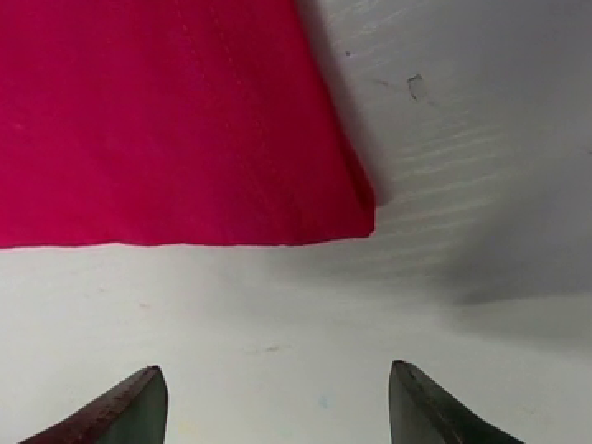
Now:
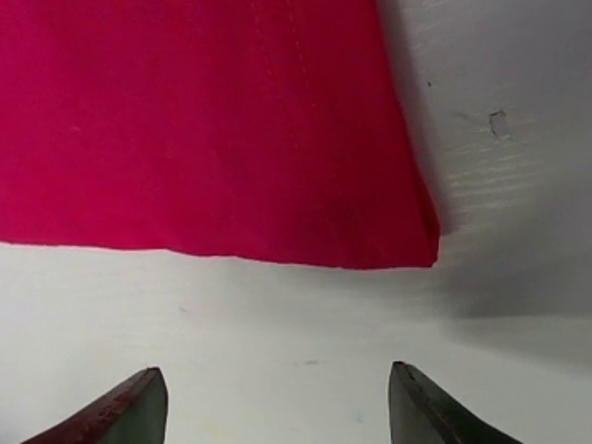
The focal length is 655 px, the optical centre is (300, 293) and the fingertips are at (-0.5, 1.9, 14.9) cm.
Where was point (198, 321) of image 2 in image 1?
[162, 317]
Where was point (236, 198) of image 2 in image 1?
[178, 184]
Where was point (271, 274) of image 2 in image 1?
[223, 261]
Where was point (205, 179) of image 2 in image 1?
[146, 166]
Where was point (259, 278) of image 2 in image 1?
[218, 268]
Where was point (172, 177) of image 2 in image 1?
[115, 167]
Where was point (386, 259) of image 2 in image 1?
[325, 232]
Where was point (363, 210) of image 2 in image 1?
[298, 185]
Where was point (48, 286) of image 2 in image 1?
[11, 292]
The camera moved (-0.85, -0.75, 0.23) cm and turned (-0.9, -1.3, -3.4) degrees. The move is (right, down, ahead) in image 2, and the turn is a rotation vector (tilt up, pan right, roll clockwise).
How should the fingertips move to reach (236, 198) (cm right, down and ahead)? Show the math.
Match in image 1: (178, 184)
Lens distortion: small
Corrected for the turn = (178, 184) rotated by (0.9, 1.3, 3.4) degrees = (200, 167)
Parallax in x = 200 - 236 = -36 px
Pixels from centre = 200 - 300 = -100 px
Depth = (focal length × move right - pixels from centre × move ahead) / parallax = (655 × (-0.85) - (-100) × 0.23) / (-36) = (-556.75 - (-23)) / (-36) = -533.75 / (-36) = 14.8 cm
Right of the camera = (x - centre x) × depth / focal length = (236 - 300) × 14.8 / 655 = -1.4 cm
Down from the camera = (y - centre y) × depth / focal length = (198 - 293) × 14.8 / 655 = -2.1 cm
Offset = (right, down, depth) - fingertips = (-1.4, -2.1, 14.8) - (-0.5, 1.9, 14.9) = (-0.9, -4.0, -0.1) cm
Is that point where the fingertips would close? no
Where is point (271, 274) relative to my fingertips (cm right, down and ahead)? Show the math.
Match in image 1: (223, 261)
Lens distortion: small
Corrected for the turn = (223, 261) rotated by (0.9, 1.3, 3.4) degrees = (240, 247)
Parallax in x = 240 - 271 = -31 px
Pixels from centre = 240 - 300 = -60 px
Depth = (focal length × move right - pixels from centre × move ahead) / parallax = (655 × (-0.85) - (-60) × 0.23) / (-31) = (-556.75 - (-13.8)) / (-31) = -542.95 / (-31) = 17.5 cm
Right of the camera = (x - centre x) × depth / focal length = (271 - 300) × 17.5 / 655 = -0.8 cm
Down from the camera = (y - centre y) × depth / focal length = (274 - 293) × 17.5 / 655 = -0.5 cm
Offset = (right, down, depth) - fingertips = (-0.8, -0.5, 17.5) - (-0.5, 1.9, 14.9) = (-0.3, -2.4, 2.6) cm
Is that point where the fingertips would close? no
